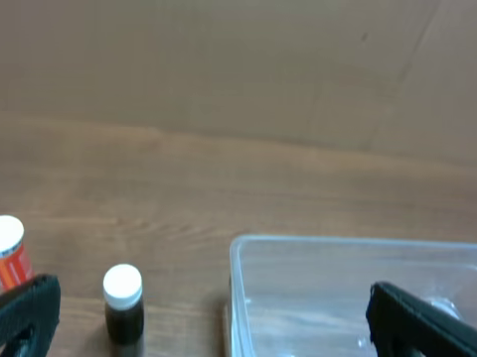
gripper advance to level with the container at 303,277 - 210 millimeters.
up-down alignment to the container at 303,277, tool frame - Down 190 millimeters.
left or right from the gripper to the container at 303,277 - Right.
